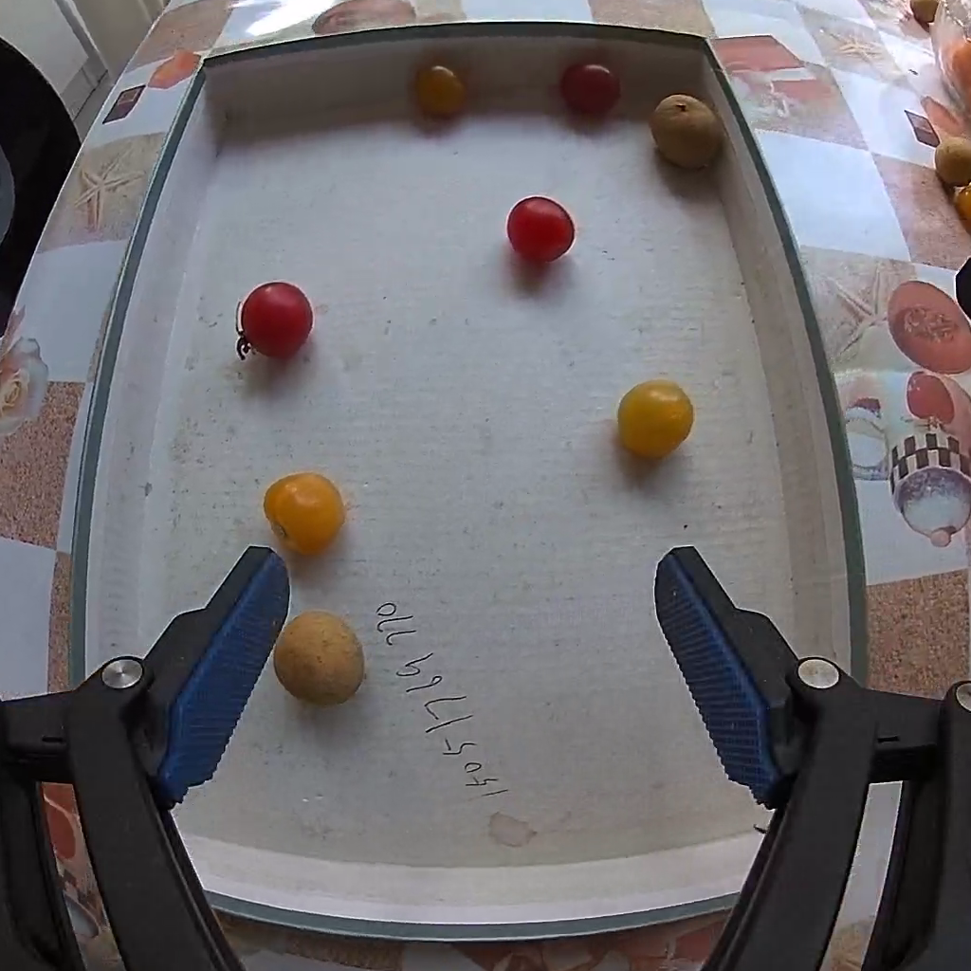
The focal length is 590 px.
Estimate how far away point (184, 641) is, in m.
0.078
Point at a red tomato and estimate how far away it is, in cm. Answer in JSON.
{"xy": [274, 313], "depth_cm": 16.7}
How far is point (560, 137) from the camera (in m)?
0.212
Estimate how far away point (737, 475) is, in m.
0.165
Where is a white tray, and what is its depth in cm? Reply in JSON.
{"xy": [453, 390], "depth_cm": 17.6}
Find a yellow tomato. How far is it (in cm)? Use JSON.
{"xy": [305, 510], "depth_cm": 14.7}
